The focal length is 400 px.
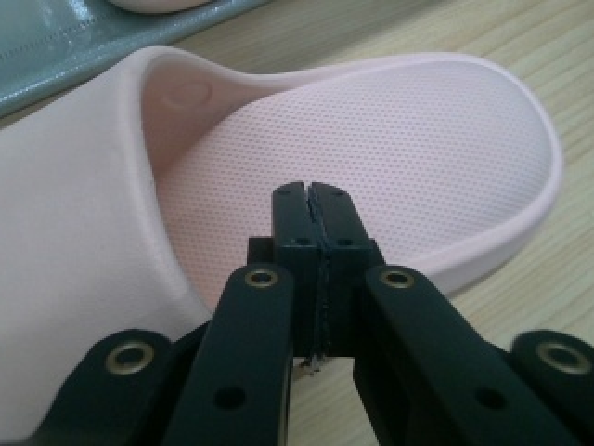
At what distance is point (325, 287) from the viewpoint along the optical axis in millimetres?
83

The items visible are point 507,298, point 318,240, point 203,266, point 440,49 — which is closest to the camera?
point 318,240

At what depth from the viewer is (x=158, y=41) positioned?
17.9 cm

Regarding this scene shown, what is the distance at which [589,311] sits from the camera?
0.155m

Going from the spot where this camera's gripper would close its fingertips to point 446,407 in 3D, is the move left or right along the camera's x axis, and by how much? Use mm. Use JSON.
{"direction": "right", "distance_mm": 18}

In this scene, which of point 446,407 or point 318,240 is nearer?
point 446,407

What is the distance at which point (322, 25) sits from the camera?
19.5 centimetres

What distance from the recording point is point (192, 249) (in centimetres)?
12.9

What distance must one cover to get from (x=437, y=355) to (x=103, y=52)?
0.181 m

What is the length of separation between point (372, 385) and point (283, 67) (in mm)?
150

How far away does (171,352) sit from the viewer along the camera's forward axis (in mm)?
61

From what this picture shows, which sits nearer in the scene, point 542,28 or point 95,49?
point 95,49

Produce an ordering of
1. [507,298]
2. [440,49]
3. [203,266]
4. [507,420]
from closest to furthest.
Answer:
[507,420], [203,266], [507,298], [440,49]

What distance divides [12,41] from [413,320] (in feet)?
0.671

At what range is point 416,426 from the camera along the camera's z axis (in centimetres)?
5.7

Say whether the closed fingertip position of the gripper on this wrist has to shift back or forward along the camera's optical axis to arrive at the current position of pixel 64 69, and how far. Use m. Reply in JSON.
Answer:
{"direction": "forward", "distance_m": 0.059}

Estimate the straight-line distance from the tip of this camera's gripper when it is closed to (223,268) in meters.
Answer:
0.037

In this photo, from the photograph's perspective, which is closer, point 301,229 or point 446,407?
point 446,407

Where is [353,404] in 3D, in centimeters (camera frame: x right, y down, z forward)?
(1.9, 6.1, 13.5)

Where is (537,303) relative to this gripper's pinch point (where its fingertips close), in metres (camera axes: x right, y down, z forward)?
(0.090, 0.035, 0.046)

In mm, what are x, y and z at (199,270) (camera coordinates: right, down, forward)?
(-31, 15, 128)

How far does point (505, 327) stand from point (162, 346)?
0.434 feet

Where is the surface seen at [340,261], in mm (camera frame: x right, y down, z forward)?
(9, 8, 82)

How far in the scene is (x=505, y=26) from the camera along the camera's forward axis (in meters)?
0.205

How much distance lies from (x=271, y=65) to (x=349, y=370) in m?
0.134

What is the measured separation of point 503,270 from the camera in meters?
0.158
